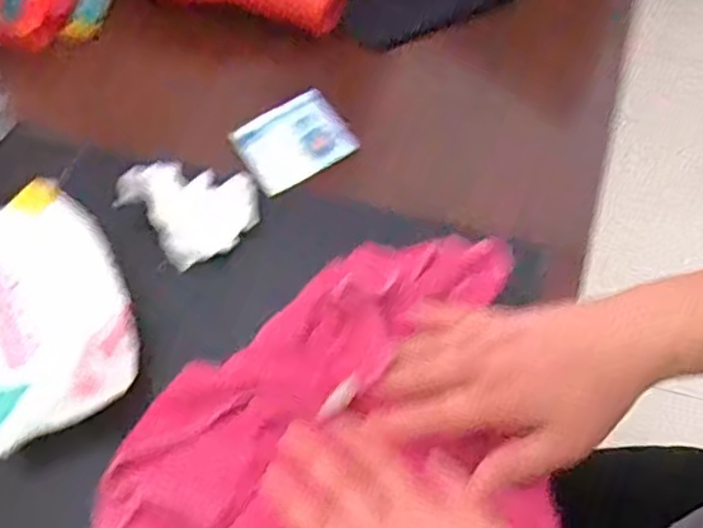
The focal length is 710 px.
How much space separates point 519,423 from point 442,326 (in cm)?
8.5

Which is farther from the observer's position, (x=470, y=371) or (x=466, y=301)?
(x=466, y=301)

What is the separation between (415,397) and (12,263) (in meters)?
0.281

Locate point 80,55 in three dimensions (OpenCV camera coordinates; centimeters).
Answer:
(-23.1, -17.8, 63.6)

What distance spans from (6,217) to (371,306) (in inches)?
9.98

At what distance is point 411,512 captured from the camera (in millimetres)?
392

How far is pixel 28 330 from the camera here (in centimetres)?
46.6

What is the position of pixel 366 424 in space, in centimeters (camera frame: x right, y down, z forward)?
(0.9, 9.6, 41.8)

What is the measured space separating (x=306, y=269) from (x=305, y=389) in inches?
4.75

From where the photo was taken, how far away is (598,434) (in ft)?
1.255

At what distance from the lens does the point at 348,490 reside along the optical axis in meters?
0.403

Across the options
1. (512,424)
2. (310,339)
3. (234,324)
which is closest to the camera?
(512,424)

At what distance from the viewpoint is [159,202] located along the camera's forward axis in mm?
500

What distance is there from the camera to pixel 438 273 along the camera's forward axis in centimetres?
47.1

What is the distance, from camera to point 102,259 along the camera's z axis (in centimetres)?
48.0

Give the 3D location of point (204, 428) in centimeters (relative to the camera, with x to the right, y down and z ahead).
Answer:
(-9.0, 10.1, 43.5)

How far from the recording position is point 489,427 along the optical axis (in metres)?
0.398

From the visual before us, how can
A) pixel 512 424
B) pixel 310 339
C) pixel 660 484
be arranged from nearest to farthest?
pixel 512 424, pixel 310 339, pixel 660 484

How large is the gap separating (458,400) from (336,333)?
0.089 meters

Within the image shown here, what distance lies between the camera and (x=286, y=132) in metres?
0.563

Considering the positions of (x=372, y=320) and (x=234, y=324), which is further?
(x=234, y=324)

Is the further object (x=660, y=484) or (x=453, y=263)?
(x=660, y=484)

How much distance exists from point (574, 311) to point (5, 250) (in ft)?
1.211
